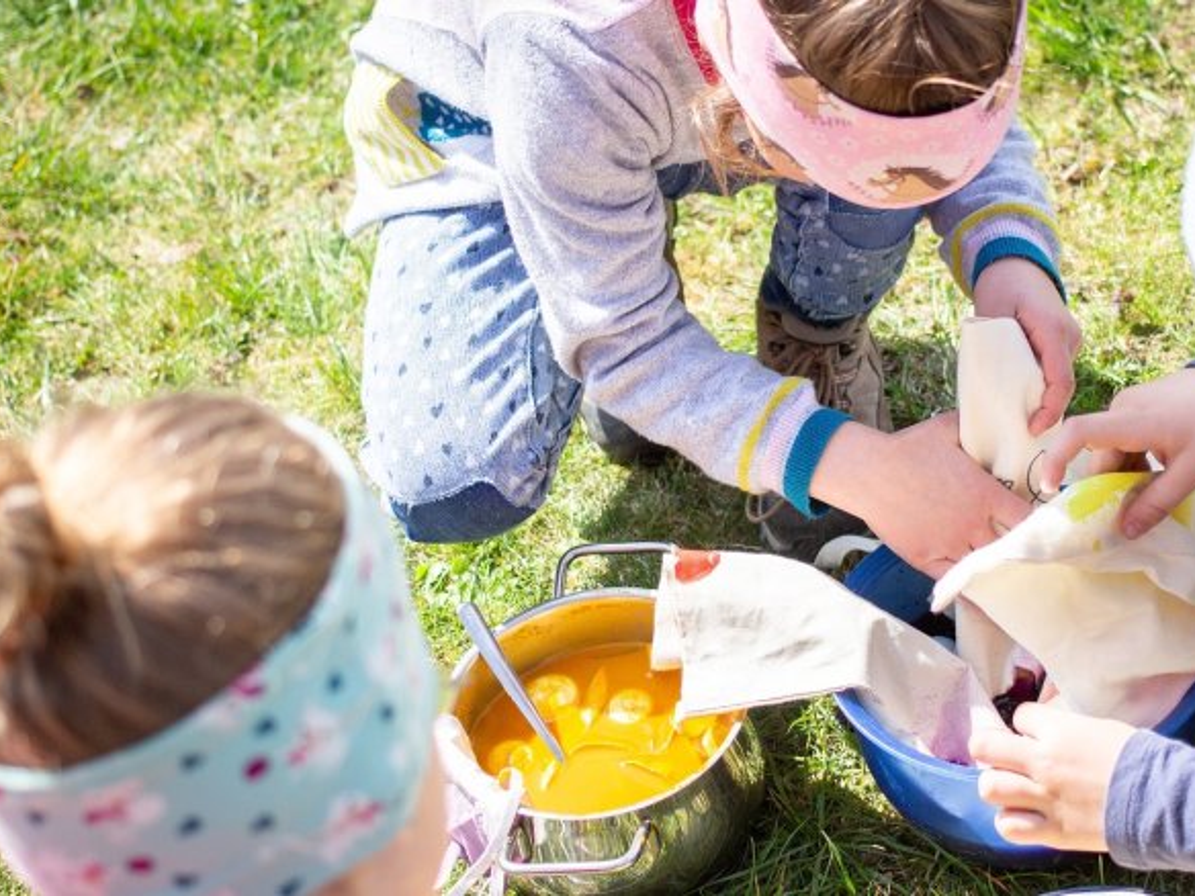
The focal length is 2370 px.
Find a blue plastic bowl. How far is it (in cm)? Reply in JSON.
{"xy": [958, 786], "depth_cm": 136.6}
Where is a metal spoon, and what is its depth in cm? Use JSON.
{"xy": [506, 674], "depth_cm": 144.8}
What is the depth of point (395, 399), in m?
1.639
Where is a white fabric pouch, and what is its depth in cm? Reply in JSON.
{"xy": [1155, 577], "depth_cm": 137.9}
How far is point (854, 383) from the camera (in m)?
1.726
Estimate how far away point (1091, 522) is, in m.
1.361
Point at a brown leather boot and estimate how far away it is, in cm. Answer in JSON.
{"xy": [837, 389], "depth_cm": 172.2}
